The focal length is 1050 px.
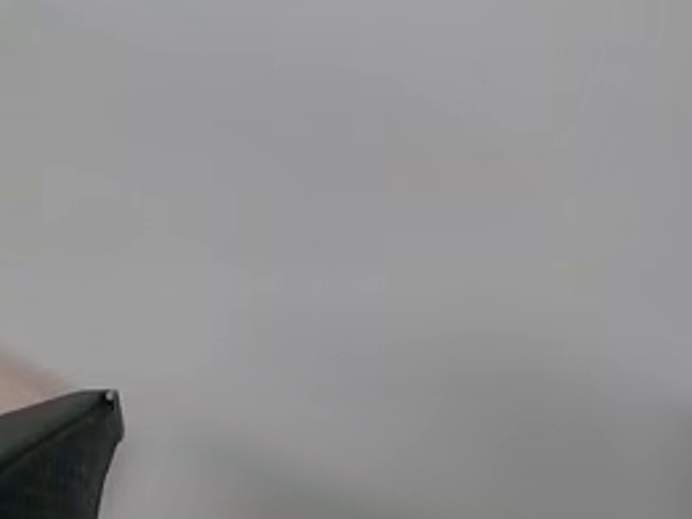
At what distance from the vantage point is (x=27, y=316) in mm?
168

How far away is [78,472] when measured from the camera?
0.304 ft

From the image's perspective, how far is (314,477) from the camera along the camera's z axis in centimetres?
15.8

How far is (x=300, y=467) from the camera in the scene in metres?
0.16
